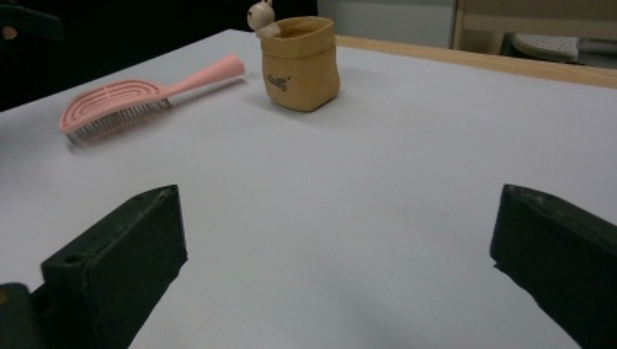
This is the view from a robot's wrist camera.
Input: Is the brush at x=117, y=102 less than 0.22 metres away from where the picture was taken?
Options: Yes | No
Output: No
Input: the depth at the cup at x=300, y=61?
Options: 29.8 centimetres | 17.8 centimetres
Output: 29.8 centimetres
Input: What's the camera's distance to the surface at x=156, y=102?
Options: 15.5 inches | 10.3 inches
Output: 15.5 inches
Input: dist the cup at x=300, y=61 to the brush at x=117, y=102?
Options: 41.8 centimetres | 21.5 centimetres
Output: 21.5 centimetres
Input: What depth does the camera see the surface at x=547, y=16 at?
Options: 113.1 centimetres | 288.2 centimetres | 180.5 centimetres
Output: 113.1 centimetres
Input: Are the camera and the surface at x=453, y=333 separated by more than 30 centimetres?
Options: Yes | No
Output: No
